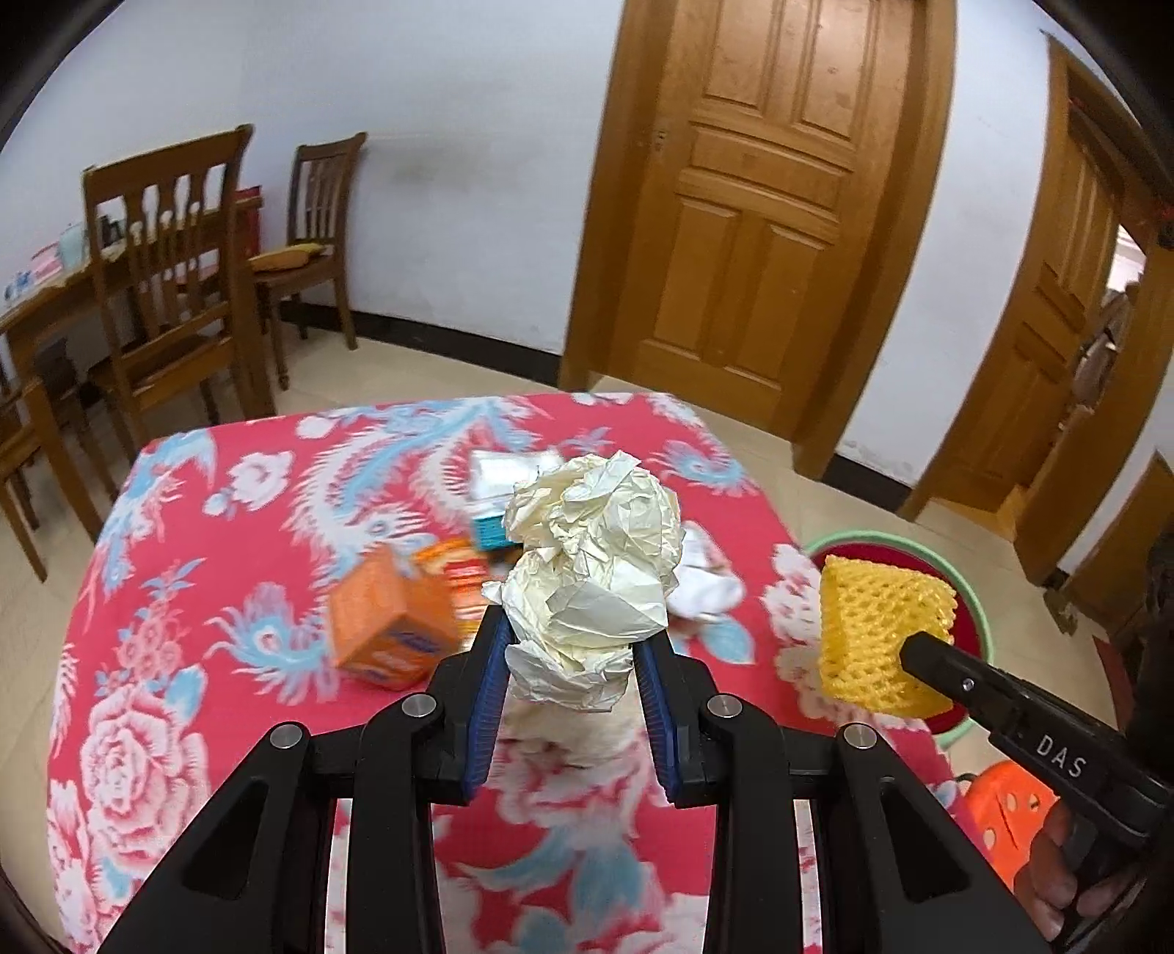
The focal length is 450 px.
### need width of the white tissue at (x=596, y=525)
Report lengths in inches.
About 1.5 inches.

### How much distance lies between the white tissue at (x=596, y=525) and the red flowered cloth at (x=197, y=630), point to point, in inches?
About 10.3 inches.

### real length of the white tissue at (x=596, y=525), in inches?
About 2.4 inches.

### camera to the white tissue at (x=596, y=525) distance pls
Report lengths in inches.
About 4.3 inches.

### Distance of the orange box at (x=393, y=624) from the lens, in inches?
About 6.8 inches.

